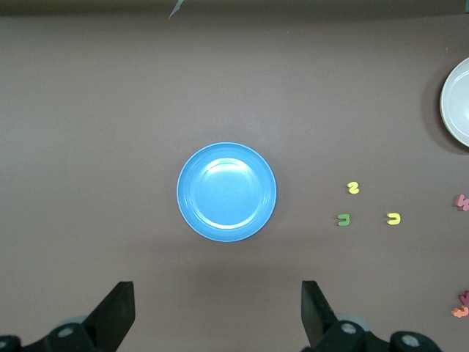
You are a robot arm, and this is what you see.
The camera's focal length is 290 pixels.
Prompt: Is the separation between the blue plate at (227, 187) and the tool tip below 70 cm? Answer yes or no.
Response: Yes

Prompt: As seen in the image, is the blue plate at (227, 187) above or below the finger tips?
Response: Above

